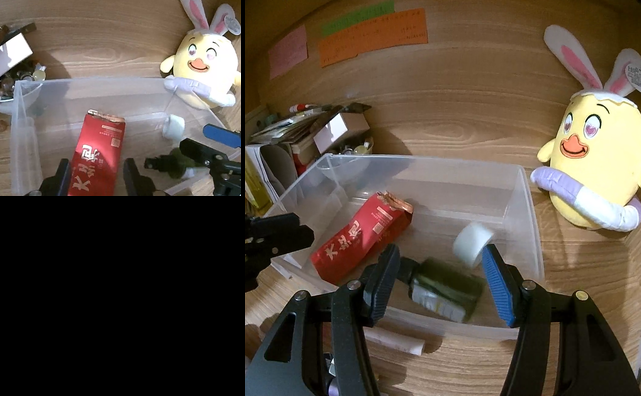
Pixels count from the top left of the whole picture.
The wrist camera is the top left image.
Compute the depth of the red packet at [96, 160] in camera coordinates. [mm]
183 millimetres
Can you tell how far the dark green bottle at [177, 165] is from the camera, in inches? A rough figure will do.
7 inches
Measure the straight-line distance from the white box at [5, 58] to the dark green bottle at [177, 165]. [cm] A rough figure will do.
26 centimetres
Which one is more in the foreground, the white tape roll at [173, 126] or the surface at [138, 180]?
the surface at [138, 180]
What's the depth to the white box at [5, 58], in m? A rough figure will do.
0.17 metres
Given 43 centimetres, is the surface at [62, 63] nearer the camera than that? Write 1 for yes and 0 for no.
1
